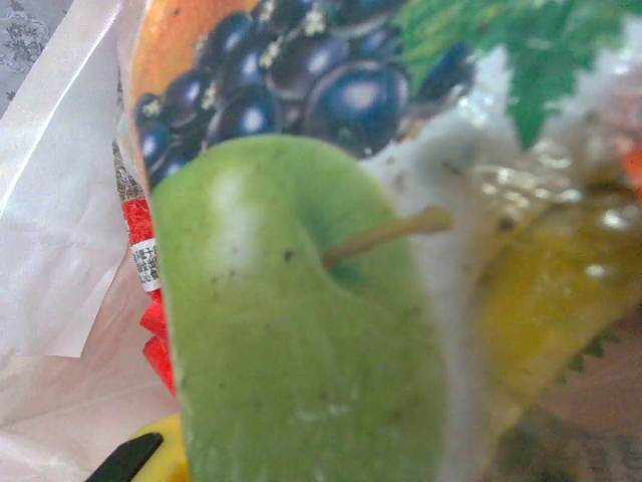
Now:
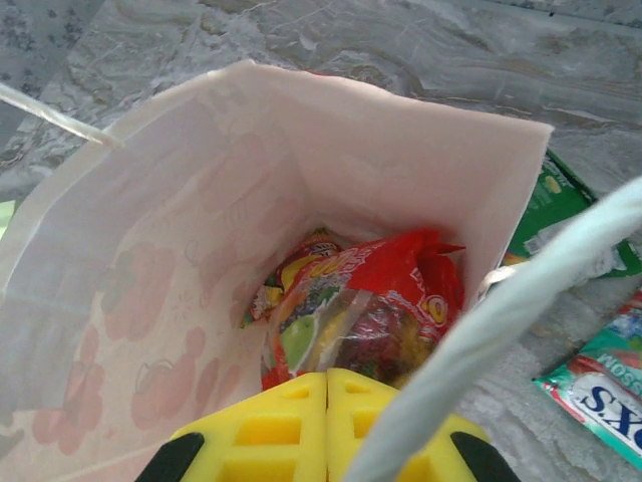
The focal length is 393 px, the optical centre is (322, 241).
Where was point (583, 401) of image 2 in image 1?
out of view
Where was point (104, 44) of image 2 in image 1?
out of view
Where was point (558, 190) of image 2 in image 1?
out of view
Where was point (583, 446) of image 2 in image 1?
out of view
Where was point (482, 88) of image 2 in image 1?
out of view
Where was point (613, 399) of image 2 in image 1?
out of view
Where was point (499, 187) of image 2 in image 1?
out of view
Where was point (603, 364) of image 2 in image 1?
out of view
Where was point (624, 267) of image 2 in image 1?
out of view
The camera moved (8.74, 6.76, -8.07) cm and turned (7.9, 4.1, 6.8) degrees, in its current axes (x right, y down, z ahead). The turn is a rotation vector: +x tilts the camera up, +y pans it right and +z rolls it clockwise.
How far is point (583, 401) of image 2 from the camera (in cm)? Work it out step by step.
Match in image 1: out of view, so can't triangulate
Depth by eye ≈ 29.6 cm
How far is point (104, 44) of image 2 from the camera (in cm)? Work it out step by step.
Match in image 1: out of view, so can't triangulate
Depth by eye ≈ 54.8 cm
